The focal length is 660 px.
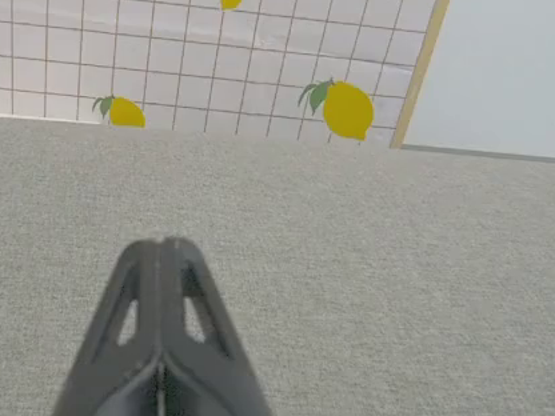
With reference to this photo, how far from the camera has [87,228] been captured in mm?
325

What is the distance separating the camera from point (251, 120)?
3.336 ft

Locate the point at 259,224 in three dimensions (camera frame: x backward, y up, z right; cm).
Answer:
(-36.2, -0.9, -1.1)

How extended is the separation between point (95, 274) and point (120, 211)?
0.196ft

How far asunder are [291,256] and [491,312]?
0.318 feet

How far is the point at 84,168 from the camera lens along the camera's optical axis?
0.38 m

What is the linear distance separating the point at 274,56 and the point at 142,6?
207 millimetres

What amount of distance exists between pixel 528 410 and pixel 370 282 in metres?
0.09

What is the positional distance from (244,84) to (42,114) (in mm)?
313

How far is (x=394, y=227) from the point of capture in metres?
0.39

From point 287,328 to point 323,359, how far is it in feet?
0.07

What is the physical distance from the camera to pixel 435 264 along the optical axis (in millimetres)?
366

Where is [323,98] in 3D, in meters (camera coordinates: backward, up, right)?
(-1.027, 0.168, 0.066)

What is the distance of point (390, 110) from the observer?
1057 millimetres

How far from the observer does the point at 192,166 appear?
41.7cm

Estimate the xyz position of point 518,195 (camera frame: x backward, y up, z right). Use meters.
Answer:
(-0.479, 0.009, 0.158)

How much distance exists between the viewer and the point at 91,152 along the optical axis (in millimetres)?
409

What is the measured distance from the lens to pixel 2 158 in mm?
377
